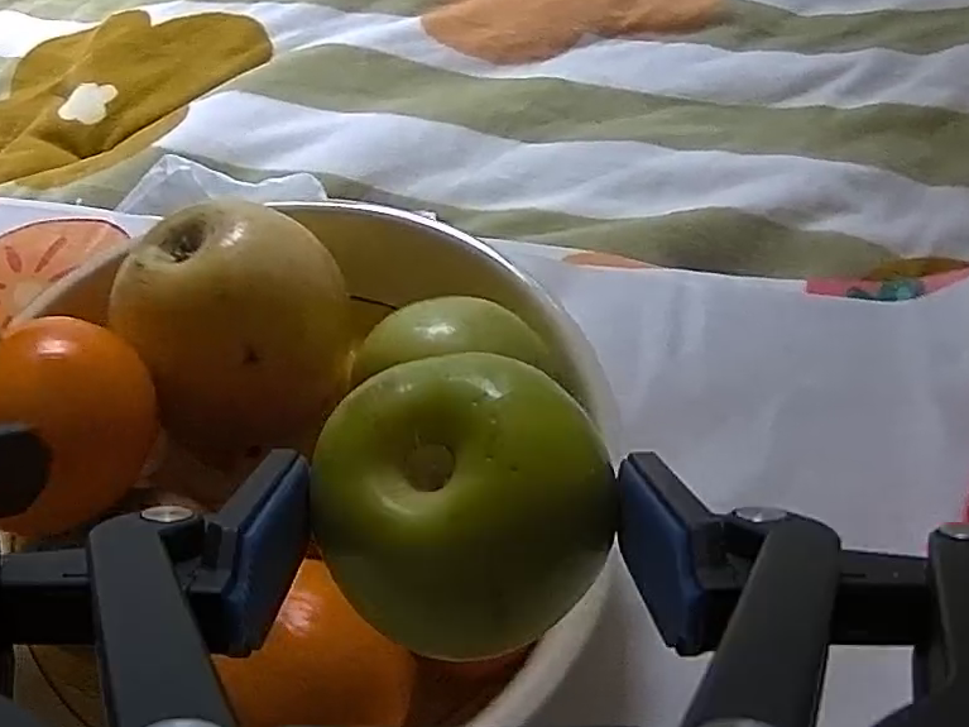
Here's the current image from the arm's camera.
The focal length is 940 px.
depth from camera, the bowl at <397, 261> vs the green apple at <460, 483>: farther
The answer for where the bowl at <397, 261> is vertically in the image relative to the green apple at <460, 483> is up.
